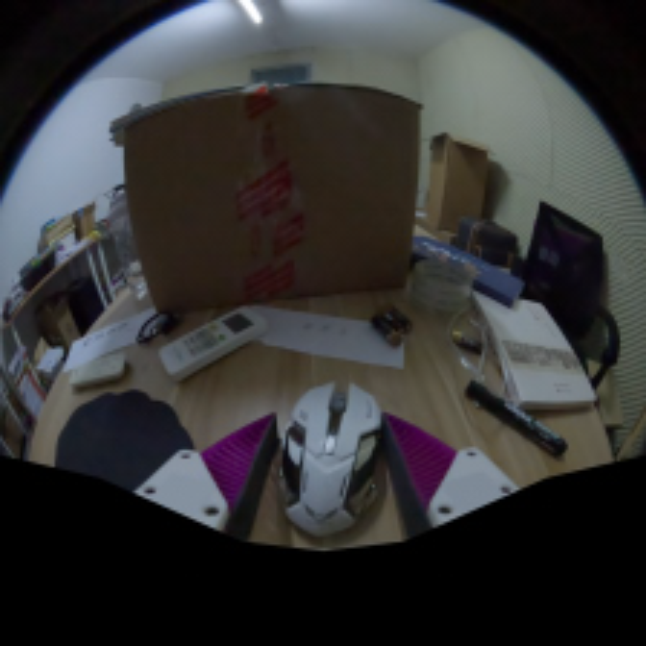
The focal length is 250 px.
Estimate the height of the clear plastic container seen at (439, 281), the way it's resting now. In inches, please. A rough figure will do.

Its top is 2 in up.

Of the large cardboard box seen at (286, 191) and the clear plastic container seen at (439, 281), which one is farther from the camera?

The clear plastic container lies farther out.

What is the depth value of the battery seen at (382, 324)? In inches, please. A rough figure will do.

Approximately 12 in.

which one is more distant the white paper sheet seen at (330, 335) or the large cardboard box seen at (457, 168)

The large cardboard box is further away.

